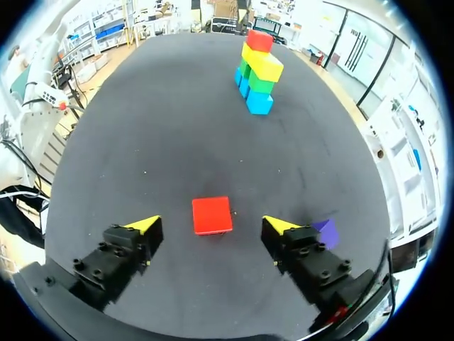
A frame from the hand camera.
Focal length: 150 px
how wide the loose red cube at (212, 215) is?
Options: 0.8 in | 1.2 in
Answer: 1.2 in
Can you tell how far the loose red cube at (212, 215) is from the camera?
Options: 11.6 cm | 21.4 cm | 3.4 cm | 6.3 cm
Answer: 11.6 cm
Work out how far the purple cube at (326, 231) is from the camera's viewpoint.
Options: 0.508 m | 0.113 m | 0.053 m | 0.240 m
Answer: 0.113 m
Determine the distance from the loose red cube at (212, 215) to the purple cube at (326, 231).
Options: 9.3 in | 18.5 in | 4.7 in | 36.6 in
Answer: 4.7 in
